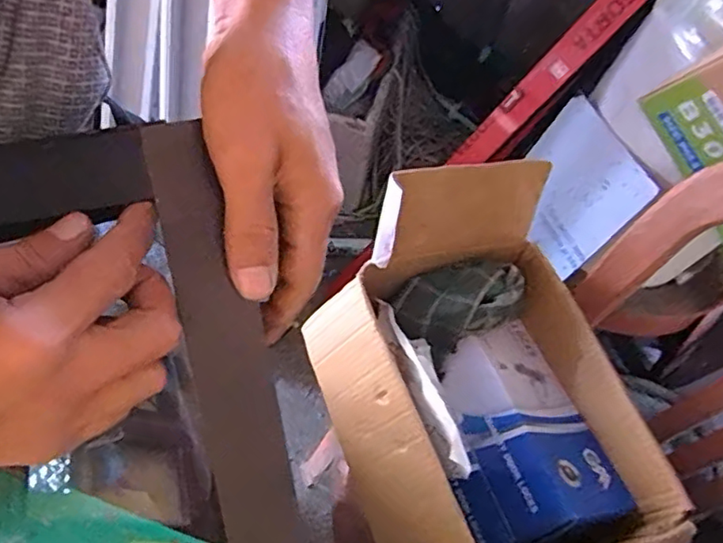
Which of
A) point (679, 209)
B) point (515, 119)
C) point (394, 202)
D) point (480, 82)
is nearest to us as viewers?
point (394, 202)

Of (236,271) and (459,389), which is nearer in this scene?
(236,271)

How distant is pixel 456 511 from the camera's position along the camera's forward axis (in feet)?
1.609

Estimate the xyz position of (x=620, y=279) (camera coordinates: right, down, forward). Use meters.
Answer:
(0.278, 0.010, 0.668)

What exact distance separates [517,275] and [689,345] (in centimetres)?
66.4

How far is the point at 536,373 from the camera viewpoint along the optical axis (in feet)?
2.111

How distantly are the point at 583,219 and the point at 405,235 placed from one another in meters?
0.368

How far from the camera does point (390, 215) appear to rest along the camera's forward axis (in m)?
0.564

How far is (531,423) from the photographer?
0.579 m

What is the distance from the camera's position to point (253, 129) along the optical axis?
0.776ft

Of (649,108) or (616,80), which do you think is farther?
(616,80)

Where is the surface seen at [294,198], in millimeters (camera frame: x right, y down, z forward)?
(-31, -33, 269)

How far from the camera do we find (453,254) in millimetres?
656

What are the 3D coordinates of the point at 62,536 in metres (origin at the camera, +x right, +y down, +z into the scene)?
(-0.236, 0.209, 0.426)

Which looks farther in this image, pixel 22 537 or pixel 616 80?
pixel 616 80

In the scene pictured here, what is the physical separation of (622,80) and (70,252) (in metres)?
0.777

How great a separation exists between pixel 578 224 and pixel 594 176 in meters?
0.069

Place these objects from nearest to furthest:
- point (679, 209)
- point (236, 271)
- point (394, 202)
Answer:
point (236, 271)
point (394, 202)
point (679, 209)

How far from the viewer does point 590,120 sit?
0.869 meters

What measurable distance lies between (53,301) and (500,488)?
0.494 meters

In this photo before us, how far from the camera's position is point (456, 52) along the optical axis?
5.153 ft

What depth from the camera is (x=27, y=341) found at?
0.192 m

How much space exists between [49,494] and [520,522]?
1.395 feet
